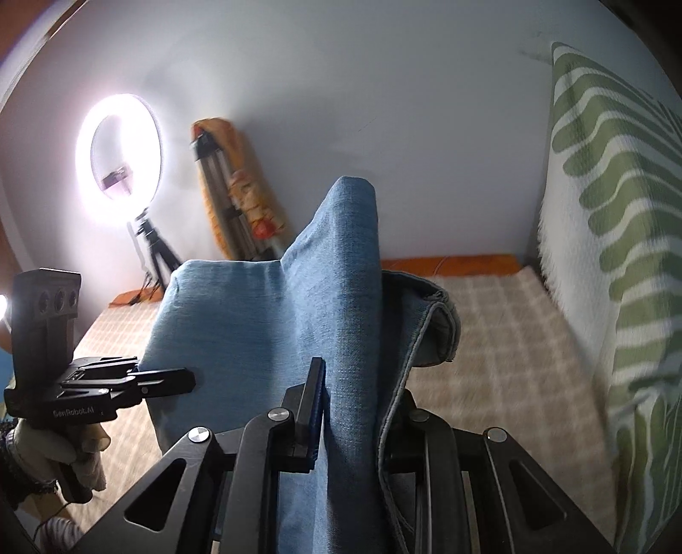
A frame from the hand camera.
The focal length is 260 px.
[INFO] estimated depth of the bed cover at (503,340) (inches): 11.0
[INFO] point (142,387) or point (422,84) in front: point (142,387)
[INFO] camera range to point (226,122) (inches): 12.1
